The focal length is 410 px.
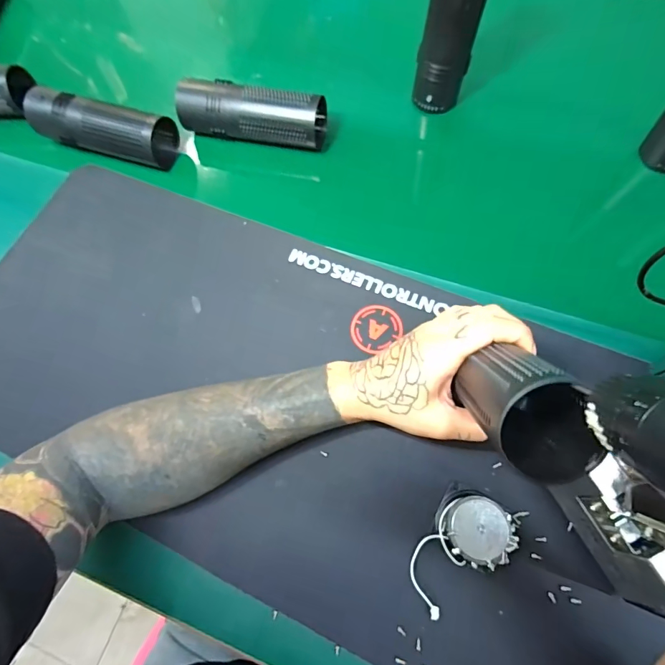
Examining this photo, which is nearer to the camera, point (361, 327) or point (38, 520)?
point (38, 520)

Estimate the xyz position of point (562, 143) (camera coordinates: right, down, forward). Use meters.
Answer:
(0.277, -0.227, 0.490)

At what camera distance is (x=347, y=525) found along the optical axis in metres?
0.328

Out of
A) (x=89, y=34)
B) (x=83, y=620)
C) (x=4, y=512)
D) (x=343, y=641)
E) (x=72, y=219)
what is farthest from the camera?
(x=89, y=34)

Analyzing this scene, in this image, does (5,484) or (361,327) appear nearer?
(5,484)

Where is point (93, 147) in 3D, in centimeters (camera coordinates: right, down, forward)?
(-28.8, -22.4, 49.2)

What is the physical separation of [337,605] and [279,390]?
6.62 inches

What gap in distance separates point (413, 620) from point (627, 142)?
535 mm

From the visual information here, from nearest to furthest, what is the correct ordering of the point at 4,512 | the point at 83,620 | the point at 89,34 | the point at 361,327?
1. the point at 4,512
2. the point at 361,327
3. the point at 83,620
4. the point at 89,34

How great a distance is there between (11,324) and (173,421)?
275 mm

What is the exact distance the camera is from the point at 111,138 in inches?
18.42

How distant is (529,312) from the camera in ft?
1.284

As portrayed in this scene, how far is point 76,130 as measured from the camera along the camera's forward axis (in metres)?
0.487

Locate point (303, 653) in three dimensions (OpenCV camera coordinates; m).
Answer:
(-0.021, 0.236, 0.300)

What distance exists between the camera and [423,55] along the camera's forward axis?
1.495 ft

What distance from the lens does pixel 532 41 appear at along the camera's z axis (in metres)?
0.463

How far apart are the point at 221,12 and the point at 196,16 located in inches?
2.84

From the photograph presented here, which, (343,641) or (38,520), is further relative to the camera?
(343,641)

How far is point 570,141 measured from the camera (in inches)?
19.07

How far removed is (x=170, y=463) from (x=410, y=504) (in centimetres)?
18.7

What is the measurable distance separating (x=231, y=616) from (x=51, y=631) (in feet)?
2.910

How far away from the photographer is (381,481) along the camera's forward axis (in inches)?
13.24

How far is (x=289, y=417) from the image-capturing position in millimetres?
304
